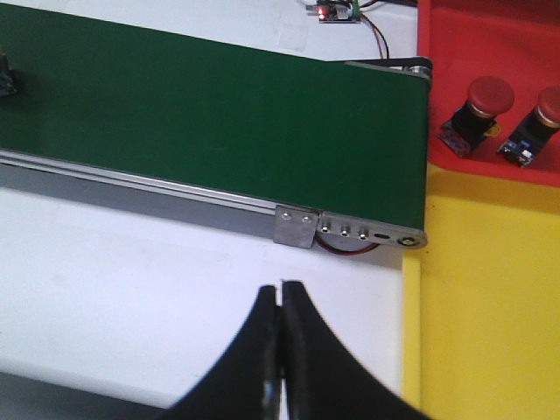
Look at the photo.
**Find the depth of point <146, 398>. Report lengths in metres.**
~0.318 m.

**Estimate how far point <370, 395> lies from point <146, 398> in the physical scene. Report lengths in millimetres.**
~299 mm.

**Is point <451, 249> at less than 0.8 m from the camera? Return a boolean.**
True

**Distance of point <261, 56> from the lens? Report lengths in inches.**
~15.1 in.

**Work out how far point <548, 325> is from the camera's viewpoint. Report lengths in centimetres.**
~35.4 cm.

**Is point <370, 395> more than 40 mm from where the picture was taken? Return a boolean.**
True

